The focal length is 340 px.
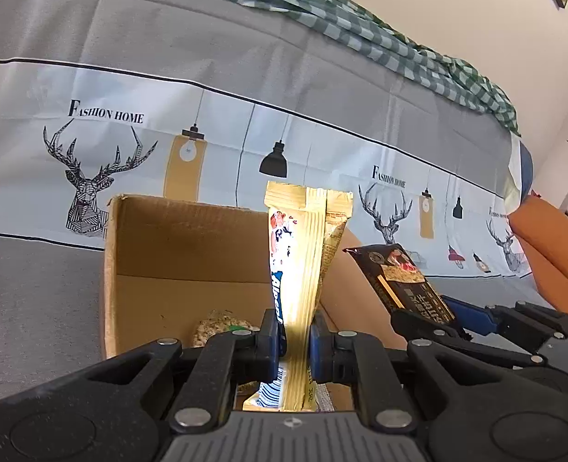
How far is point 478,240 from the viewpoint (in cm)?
96.7

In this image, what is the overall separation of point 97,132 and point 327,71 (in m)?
0.435

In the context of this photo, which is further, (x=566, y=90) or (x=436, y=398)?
(x=566, y=90)

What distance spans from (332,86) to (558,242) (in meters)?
1.059

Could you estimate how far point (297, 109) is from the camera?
61.6cm

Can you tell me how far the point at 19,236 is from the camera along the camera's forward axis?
0.343m

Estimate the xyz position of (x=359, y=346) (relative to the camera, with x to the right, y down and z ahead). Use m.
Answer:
(0.022, 0.034, 0.094)

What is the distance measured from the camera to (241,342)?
10.1cm

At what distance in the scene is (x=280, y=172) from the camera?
0.636m

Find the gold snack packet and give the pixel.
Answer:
(305,259)

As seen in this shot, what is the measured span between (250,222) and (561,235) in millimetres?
1269

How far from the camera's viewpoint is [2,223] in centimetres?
34.2

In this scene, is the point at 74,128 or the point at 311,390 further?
the point at 74,128

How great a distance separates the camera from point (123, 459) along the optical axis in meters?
0.044

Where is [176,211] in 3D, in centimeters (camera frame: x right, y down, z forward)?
(-10.7, -1.9, 32.7)

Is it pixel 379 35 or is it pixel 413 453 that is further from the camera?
pixel 379 35

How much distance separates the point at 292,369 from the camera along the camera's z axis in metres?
0.131

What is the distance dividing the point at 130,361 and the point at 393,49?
781mm
